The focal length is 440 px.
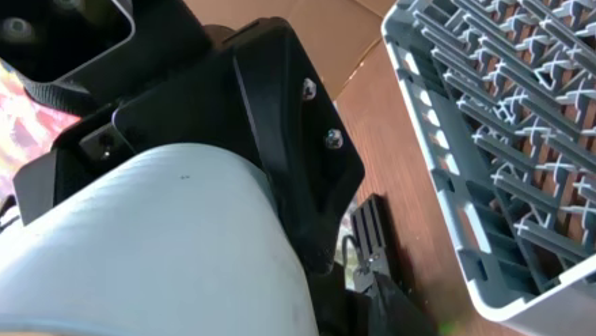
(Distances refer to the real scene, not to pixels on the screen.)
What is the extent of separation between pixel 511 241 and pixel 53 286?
16.63 inches

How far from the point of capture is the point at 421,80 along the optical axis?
0.567 meters

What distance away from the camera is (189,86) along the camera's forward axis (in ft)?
0.483

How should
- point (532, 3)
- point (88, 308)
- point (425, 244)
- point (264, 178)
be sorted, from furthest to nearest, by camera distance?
point (425, 244) → point (532, 3) → point (264, 178) → point (88, 308)

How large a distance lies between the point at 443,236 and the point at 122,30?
46.5 cm

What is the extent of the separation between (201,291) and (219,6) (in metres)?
0.840

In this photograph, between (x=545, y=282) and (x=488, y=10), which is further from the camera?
(x=488, y=10)

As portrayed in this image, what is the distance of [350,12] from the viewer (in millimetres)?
816

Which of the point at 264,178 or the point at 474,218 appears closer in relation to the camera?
the point at 264,178

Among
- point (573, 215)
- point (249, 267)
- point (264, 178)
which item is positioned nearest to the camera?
point (249, 267)

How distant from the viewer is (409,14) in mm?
634

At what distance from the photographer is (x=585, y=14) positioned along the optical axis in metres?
0.447

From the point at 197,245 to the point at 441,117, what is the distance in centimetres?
49.1

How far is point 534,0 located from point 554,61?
75mm

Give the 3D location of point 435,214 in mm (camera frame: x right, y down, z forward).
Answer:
(173, 58, 553)

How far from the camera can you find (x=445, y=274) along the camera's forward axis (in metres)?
0.502

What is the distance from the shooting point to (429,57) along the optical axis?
617 millimetres

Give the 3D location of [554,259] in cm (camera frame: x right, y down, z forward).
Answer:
(22.9, 8.1, 38.8)

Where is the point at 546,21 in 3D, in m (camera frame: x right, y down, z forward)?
(0.240, -0.142, 0.411)

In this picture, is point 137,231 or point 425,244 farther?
point 425,244

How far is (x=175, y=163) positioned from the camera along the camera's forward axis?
10.4 centimetres

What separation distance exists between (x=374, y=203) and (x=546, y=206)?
275mm

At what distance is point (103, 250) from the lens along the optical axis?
7.1cm
